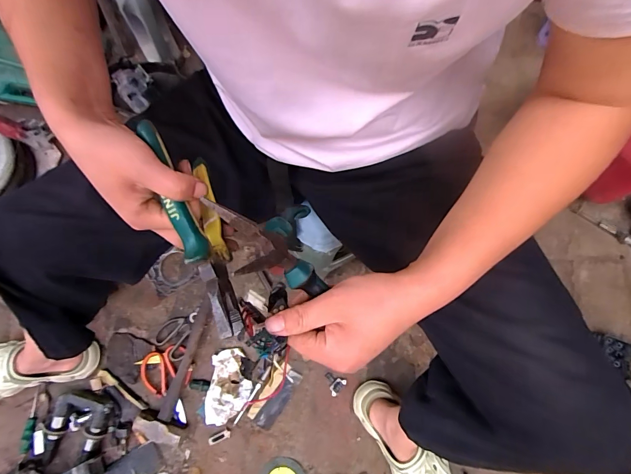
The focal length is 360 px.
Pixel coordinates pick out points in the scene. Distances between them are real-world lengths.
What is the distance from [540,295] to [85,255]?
52.9cm

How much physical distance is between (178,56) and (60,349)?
82.1 cm

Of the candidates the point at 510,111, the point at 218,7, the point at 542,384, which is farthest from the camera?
the point at 510,111

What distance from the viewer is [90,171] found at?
26.3cm

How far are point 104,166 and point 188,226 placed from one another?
0.075 metres

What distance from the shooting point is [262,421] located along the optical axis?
2.477 feet

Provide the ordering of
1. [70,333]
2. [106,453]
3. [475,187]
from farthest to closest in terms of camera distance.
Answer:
[106,453] → [70,333] → [475,187]

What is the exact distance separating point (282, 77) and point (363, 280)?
181 mm

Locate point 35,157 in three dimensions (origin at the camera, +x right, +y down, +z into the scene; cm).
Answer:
(-71.0, -20.0, 85.9)

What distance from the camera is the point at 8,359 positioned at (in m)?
0.656

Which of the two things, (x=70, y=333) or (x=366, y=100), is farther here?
(x=70, y=333)

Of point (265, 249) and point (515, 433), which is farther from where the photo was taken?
point (515, 433)

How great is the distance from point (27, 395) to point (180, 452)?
1.180ft

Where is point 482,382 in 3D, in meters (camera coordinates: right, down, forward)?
(0.168, 0.147, 0.372)

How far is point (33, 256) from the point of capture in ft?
1.339

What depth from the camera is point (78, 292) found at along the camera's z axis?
51.4 centimetres

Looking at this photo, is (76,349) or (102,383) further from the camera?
(102,383)

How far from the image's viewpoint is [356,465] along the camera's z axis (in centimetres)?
75.1

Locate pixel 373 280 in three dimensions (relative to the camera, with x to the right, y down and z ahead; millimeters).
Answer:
(44, 34, 277)

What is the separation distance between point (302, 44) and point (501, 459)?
483mm

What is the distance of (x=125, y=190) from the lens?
0.266 m

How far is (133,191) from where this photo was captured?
27.1 cm

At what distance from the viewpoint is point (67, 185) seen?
0.409 meters
